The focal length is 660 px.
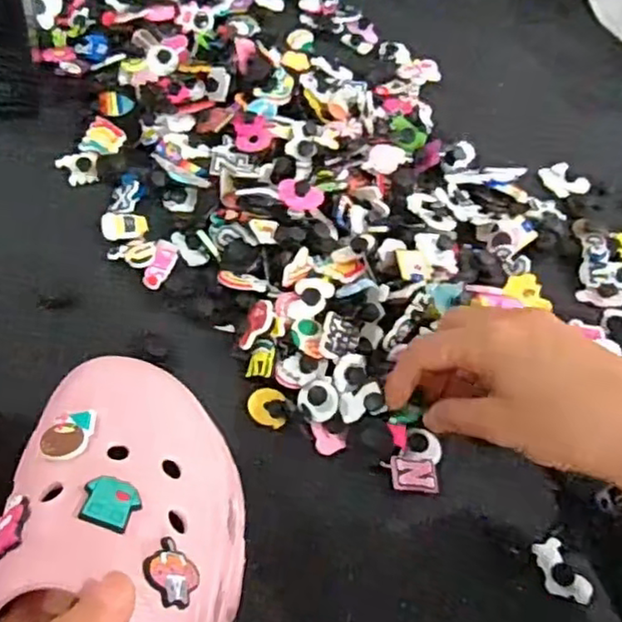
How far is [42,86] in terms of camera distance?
19.11 inches

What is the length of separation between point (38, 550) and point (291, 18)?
49.5 cm

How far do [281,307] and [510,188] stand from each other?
0.200 meters

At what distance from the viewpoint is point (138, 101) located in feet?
1.645

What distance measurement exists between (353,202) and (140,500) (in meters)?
0.276

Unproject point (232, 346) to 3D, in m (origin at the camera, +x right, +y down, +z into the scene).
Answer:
(-0.053, 0.024, 0.402)

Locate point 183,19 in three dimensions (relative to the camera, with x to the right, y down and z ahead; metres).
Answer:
(-0.111, -0.234, 0.544)

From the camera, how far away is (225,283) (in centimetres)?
41.8

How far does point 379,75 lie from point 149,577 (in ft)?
1.470

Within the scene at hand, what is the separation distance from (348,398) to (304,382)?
26 mm

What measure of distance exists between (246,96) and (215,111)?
0.029m

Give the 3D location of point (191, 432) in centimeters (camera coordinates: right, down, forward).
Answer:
(-5.9, 5.8, 29.9)

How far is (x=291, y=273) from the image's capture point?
0.413m

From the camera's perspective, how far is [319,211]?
452mm

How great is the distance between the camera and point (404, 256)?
17.51 inches

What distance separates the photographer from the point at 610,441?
0.970 ft

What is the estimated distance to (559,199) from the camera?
52.8cm

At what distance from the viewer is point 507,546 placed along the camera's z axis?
0.375m
